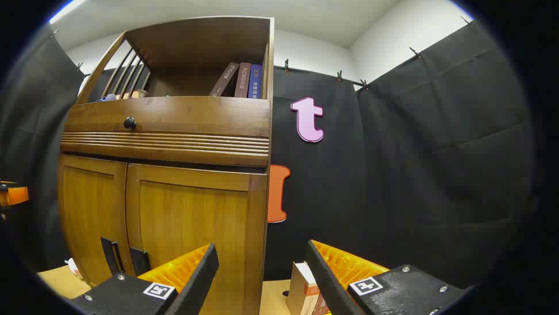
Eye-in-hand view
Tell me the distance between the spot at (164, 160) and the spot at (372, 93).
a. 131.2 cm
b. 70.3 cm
a.
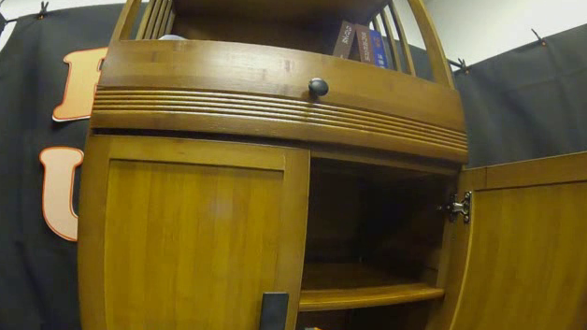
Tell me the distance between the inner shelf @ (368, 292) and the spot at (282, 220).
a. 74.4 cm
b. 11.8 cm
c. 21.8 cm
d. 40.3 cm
c.
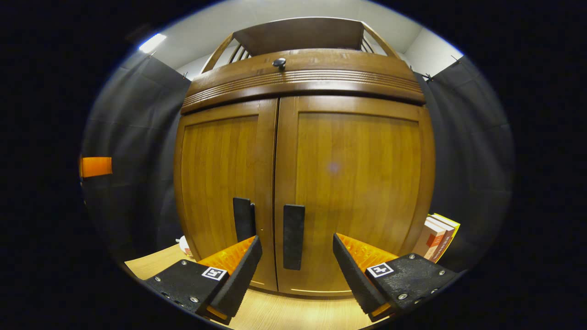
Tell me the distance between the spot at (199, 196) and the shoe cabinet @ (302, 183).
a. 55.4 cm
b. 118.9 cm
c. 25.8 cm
c.
